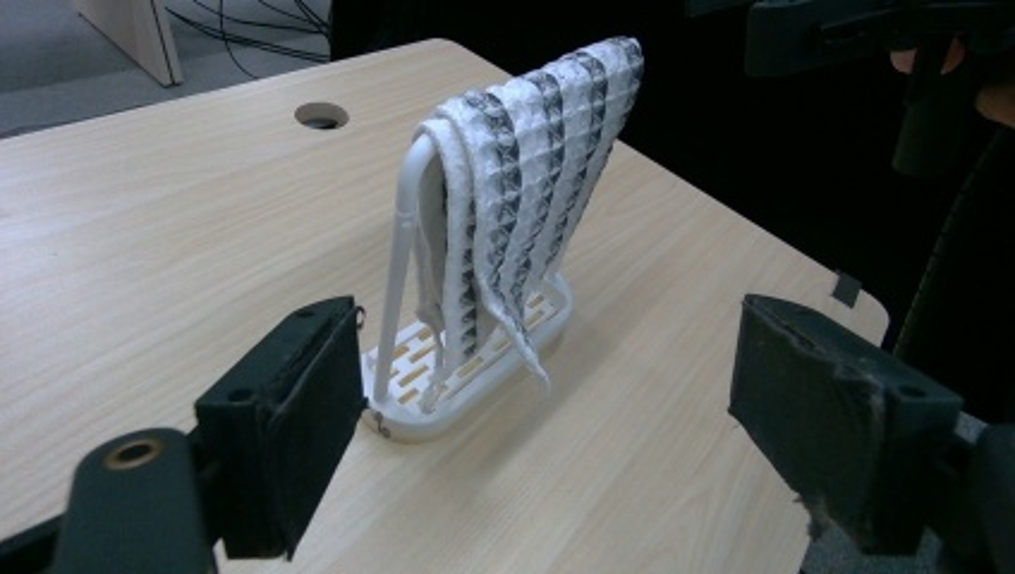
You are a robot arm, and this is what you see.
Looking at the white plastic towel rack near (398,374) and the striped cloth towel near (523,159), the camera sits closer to the striped cloth towel.
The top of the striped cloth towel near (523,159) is 197 millimetres above the tabletop.
